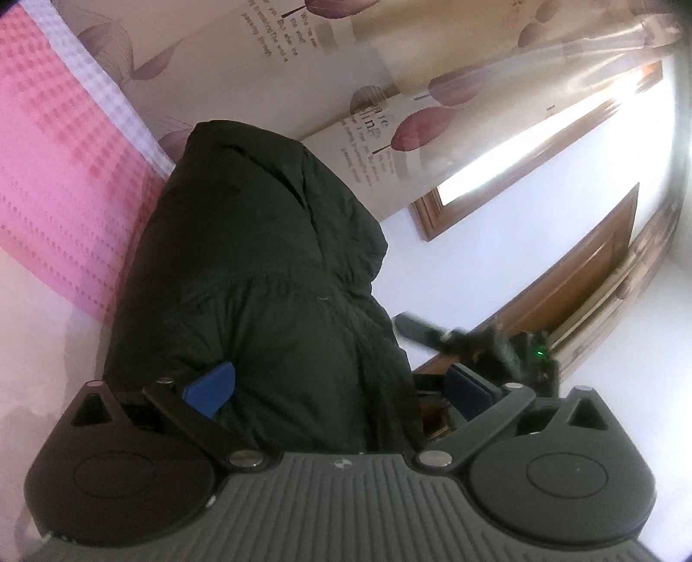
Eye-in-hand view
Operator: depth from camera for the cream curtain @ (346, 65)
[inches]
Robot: roughly 16.6 inches
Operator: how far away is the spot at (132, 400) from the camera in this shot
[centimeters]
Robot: roughly 7.8 centimeters
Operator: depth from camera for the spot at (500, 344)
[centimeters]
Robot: roughly 24.0 centimeters
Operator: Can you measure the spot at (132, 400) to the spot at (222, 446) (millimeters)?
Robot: roughly 40 millimeters
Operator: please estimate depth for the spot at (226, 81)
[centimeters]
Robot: roughly 38.5 centimeters
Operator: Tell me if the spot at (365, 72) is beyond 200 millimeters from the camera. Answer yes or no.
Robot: yes
